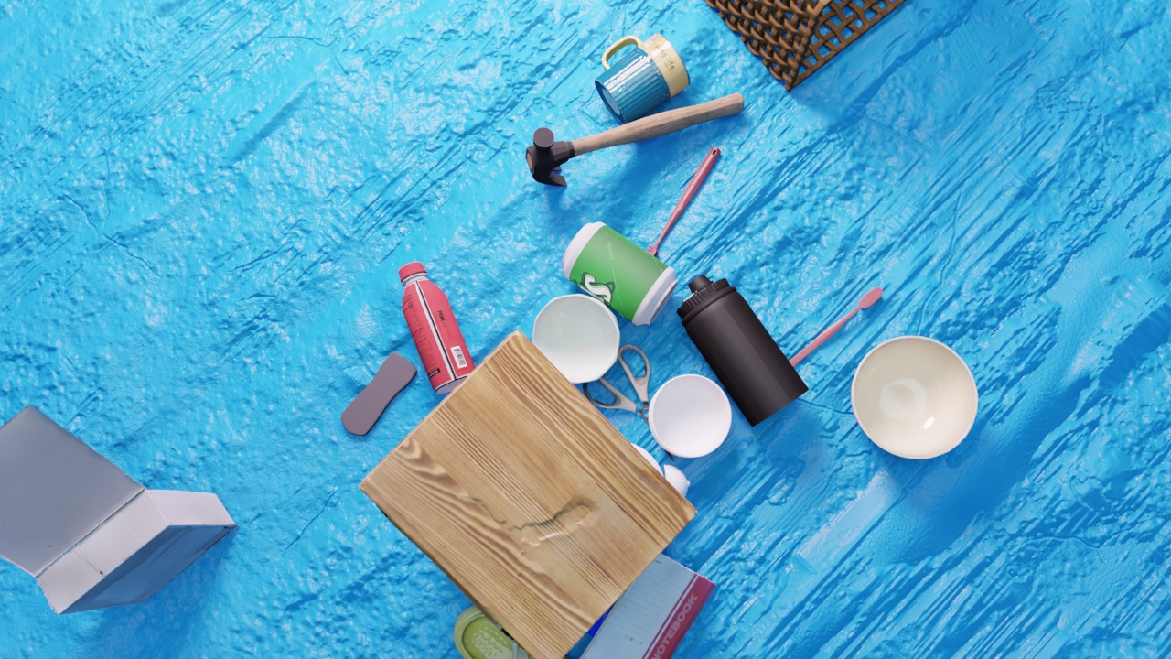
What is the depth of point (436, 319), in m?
1.091
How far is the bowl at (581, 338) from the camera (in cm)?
109.8
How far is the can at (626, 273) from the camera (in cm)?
110.2
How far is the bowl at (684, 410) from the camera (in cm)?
107.9
